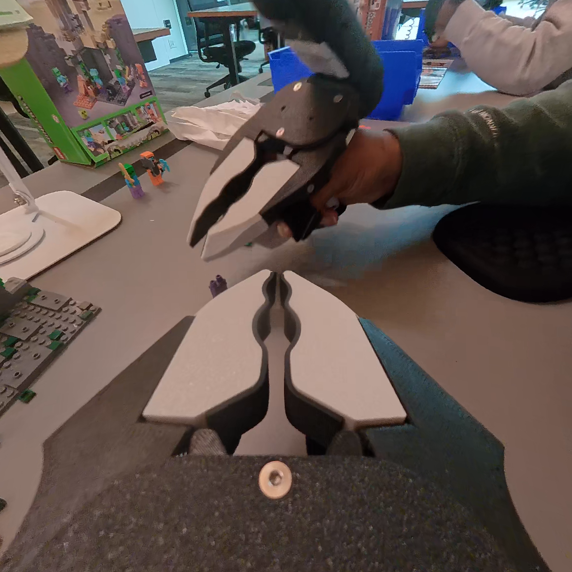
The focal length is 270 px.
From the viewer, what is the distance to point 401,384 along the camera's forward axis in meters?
0.07

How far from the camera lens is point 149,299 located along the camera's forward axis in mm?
251

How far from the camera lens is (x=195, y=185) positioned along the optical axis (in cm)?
39.8

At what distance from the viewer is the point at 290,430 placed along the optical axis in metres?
0.17

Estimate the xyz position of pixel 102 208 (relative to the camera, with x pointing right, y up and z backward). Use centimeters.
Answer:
(-24.7, 10.4, -36.0)

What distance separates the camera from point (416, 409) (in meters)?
0.07

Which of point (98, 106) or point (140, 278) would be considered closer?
point (140, 278)

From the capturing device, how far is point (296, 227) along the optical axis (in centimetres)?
21.0

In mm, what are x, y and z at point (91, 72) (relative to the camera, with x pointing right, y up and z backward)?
(-302, 330, -420)

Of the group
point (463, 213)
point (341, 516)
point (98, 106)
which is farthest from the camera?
point (98, 106)

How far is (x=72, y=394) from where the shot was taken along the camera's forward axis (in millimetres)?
192

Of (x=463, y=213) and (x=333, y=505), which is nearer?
(x=333, y=505)

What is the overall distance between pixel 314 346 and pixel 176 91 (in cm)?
468.4

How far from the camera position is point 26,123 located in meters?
2.88

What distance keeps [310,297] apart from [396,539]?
74mm

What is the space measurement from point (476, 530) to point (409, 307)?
204mm

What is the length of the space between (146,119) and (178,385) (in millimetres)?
612

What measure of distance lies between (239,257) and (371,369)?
9.01 inches

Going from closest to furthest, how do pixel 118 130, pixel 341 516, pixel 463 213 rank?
pixel 341 516, pixel 463 213, pixel 118 130

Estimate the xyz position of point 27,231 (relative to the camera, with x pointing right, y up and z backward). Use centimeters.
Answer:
(-30.7, 6.5, -31.6)

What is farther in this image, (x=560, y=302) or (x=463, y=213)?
(x=463, y=213)

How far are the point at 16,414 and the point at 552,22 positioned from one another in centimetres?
103.5

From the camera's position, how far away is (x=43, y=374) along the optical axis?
202 mm
